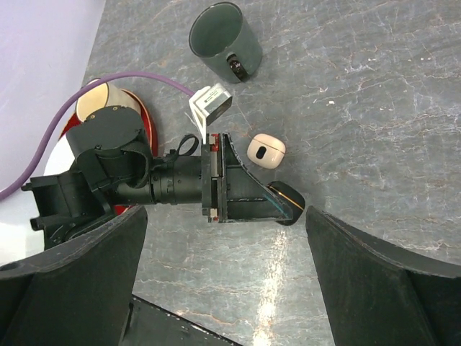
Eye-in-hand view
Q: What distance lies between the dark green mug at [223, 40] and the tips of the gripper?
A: 39.2 cm
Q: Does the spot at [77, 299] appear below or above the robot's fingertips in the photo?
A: below
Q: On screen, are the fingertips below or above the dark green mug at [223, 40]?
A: below
